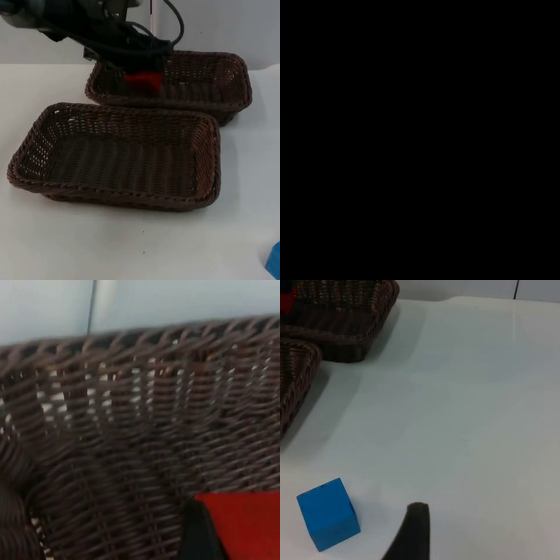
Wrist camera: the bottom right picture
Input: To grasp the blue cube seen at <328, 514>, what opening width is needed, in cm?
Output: About 5.0 cm across.
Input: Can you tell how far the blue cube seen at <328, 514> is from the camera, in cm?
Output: It's 37.0 cm away.
